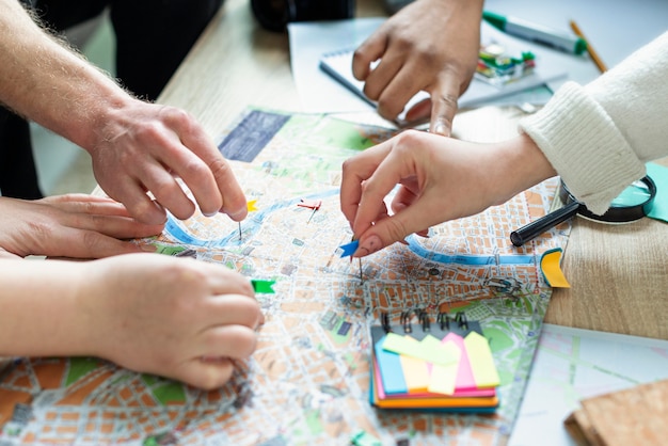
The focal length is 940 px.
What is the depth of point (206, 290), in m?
0.608
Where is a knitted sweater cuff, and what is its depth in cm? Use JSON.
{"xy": [584, 147], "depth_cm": 68.2}
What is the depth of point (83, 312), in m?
0.604
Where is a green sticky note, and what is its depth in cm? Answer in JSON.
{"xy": [422, 349], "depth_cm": 61.9}
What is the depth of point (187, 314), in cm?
59.8
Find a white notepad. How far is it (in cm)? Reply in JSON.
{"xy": [476, 88], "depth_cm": 91.5}
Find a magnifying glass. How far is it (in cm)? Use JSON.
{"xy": [571, 207], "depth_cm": 74.1}
